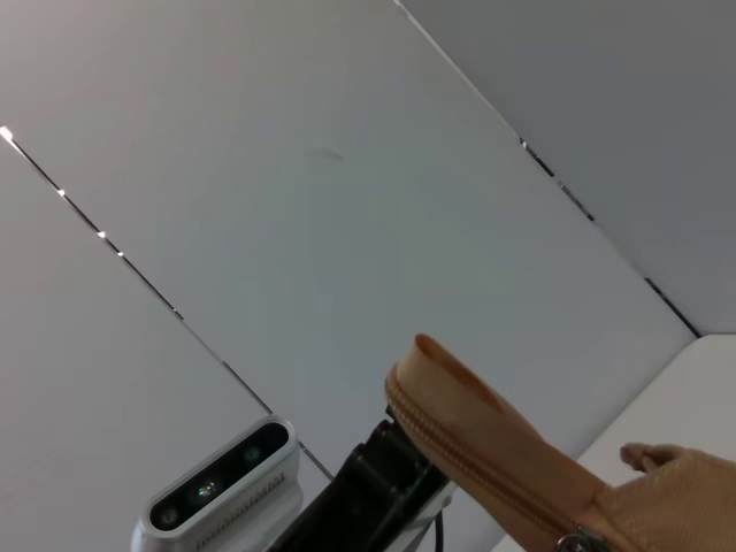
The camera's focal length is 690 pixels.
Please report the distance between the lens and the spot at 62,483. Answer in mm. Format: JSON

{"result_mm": 714}

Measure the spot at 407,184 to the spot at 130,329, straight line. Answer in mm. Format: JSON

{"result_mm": 335}

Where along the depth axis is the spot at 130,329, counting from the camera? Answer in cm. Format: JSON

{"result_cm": 73.0}

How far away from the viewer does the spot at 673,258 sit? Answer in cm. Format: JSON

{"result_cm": 73.4}

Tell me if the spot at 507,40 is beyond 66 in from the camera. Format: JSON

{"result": false}

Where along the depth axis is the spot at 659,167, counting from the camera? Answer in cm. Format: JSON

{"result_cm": 65.3}

